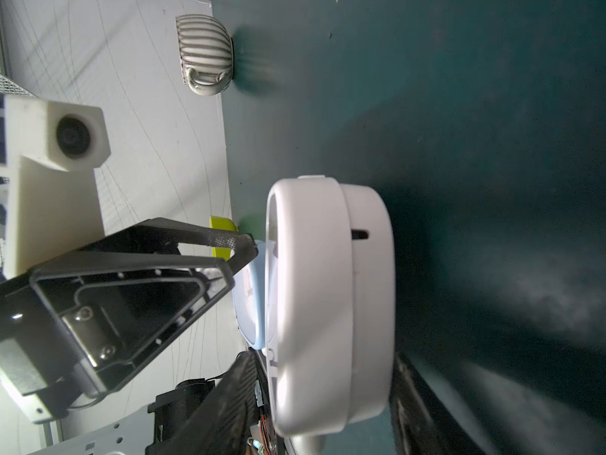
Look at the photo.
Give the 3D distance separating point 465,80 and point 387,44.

42 millimetres

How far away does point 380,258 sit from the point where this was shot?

81 millimetres

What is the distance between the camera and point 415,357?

105 millimetres

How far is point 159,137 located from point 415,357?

655 millimetres

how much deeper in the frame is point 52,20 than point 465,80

435 millimetres

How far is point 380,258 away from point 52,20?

770 millimetres

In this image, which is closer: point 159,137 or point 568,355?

point 568,355

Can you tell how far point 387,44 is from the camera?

102 millimetres

